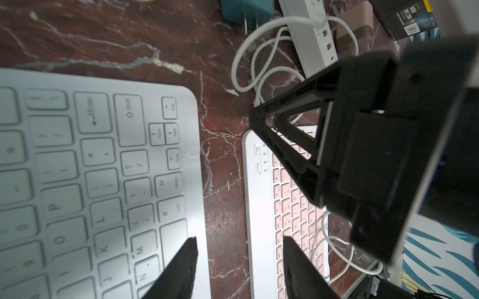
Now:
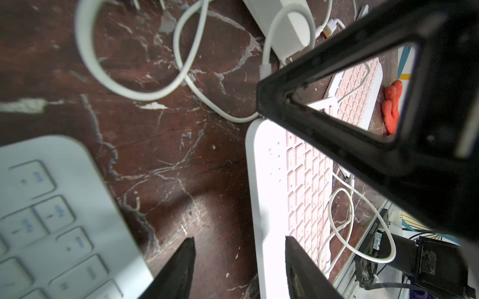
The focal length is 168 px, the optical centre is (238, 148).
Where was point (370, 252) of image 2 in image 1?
[366, 297]
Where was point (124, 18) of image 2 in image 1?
[230, 36]
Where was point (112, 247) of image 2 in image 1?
[190, 172]
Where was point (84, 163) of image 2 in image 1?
[193, 110]
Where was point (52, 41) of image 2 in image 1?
[196, 39]
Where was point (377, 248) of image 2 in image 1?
[374, 294]
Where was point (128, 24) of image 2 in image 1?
[232, 40]
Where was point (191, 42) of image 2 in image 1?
[261, 61]
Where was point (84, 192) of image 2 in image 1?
[188, 127]
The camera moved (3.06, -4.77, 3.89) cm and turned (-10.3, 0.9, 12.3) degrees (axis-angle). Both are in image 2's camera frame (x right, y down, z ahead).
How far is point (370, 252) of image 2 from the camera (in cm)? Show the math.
Same point in image 1: (366, 297)
Lens distortion: small, but non-square pixels can throw off triangulation
Estimated depth ≈ 35.6 cm
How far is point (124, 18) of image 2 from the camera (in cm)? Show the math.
Same point in image 1: (230, 36)
Lens distortion: small, but non-square pixels can throw off triangulation
Estimated depth ≈ 9.0 cm
